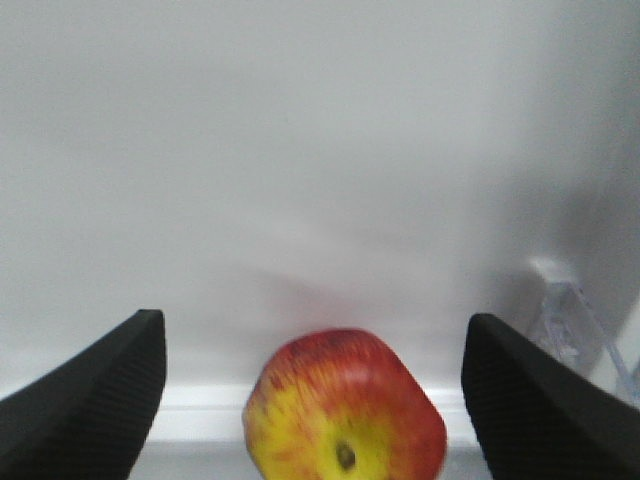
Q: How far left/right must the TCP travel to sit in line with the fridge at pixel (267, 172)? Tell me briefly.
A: 0.8in left or so.
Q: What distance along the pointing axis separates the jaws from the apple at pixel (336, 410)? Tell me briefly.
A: The apple at pixel (336, 410): 1.3in.
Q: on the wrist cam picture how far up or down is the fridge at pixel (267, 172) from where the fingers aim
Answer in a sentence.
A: Offset is 0.8in up.
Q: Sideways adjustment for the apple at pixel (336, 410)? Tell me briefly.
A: 0.2in right to line up with the apple at pixel (336, 410).
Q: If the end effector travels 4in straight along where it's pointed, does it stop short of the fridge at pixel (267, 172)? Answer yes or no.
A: No
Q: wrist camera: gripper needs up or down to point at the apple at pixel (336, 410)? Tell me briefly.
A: Down, in its own frame.
